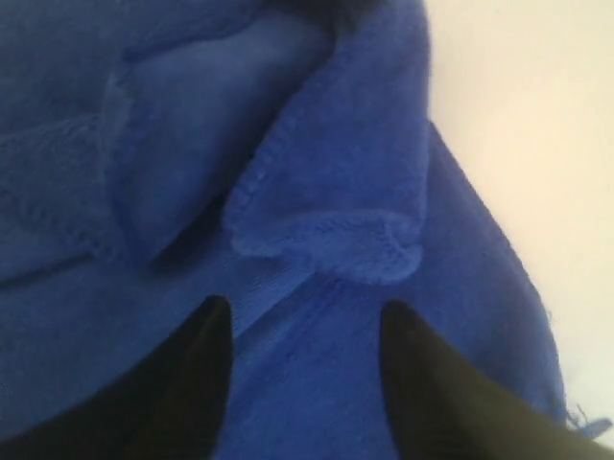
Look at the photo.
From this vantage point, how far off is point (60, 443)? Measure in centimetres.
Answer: It's about 6.0 cm away.
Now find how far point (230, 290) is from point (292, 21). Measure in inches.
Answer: I get 4.3 in.
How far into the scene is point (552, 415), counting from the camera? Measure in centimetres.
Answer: 17.9 cm or so.
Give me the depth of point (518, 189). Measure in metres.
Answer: About 0.197 m.
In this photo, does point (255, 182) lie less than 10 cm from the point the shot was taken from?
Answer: no
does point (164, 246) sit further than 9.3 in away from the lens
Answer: no
